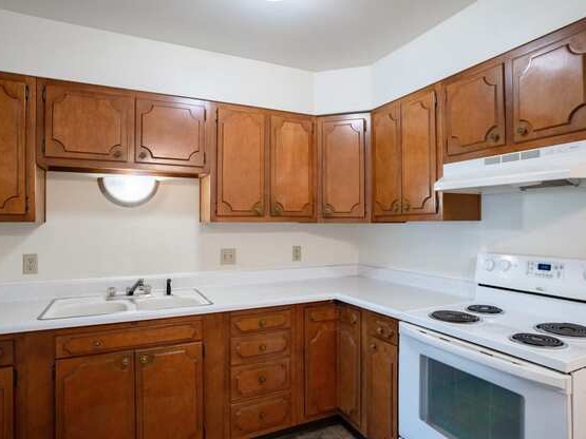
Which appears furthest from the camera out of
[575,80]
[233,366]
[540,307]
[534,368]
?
[233,366]

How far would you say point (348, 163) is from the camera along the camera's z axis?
8.52 ft

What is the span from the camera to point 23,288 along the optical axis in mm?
2129

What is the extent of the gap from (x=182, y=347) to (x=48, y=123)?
140cm

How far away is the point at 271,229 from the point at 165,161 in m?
0.96

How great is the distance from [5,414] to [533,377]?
7.00 feet

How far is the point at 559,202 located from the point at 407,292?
3.18ft

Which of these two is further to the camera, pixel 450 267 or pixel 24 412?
pixel 450 267

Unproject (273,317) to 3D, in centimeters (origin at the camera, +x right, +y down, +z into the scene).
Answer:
(-11, 58, 219)

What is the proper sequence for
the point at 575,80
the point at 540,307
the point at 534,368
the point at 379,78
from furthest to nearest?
the point at 379,78 > the point at 540,307 > the point at 575,80 > the point at 534,368

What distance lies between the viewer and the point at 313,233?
298cm

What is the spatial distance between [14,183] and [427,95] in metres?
2.29

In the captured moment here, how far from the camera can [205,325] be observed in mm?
2019

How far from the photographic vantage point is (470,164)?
178cm

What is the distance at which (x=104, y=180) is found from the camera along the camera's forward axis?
231 cm

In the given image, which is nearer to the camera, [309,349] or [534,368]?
[534,368]

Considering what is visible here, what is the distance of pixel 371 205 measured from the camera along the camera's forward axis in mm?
2534

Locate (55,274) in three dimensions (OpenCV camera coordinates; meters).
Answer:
(-1.42, 0.33, 2.21)

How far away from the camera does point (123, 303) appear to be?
2155 millimetres

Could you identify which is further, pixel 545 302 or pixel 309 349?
pixel 309 349

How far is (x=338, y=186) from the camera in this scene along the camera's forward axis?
2611 millimetres

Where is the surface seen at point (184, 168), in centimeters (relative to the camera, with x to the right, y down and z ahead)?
(-67, -32, 228)

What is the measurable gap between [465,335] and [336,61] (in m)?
1.97
